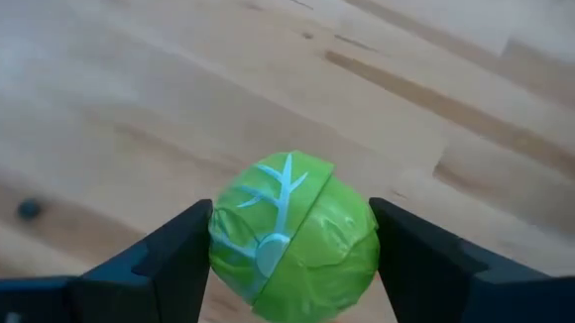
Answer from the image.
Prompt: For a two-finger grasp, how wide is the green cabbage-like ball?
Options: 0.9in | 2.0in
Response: 2.0in

